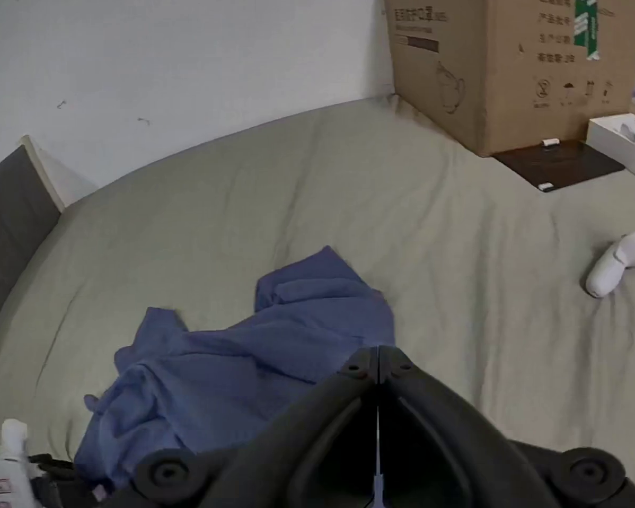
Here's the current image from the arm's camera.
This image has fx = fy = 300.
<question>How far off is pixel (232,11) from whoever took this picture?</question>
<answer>Approximately 742 mm.</answer>
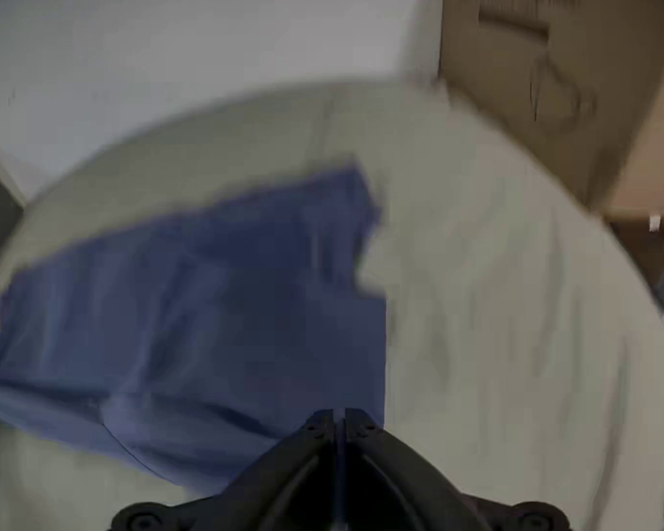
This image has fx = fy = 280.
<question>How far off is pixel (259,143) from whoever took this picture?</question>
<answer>Approximately 345 mm.</answer>
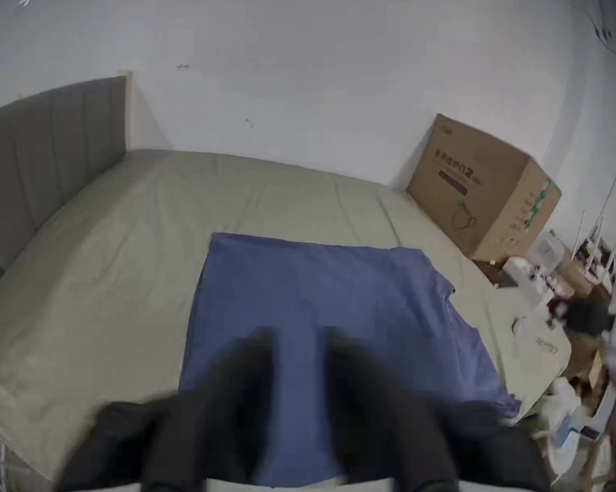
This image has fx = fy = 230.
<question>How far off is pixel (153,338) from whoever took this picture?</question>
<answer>Approximately 295 mm.</answer>
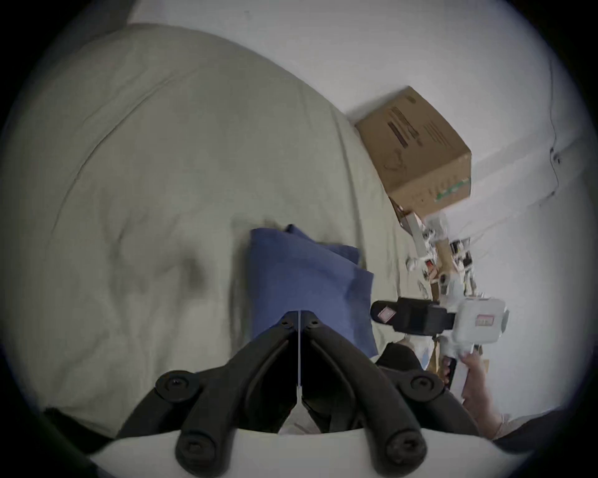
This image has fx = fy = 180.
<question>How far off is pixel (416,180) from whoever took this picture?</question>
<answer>Approximately 690 mm.</answer>
